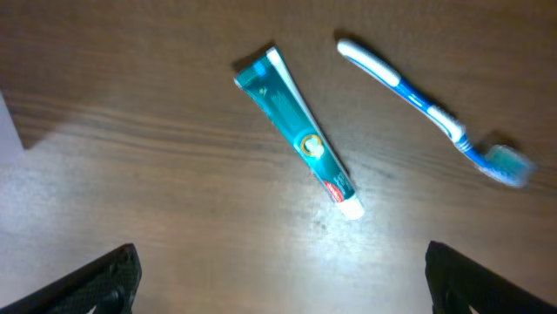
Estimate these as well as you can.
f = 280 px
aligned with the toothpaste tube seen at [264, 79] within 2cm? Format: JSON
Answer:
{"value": false}
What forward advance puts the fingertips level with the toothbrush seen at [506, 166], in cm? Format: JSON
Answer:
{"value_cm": 13.0}
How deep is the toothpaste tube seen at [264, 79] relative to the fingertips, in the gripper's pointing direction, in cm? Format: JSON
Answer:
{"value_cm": 12.4}
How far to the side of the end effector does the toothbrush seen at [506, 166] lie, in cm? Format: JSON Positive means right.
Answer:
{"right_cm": 18.4}
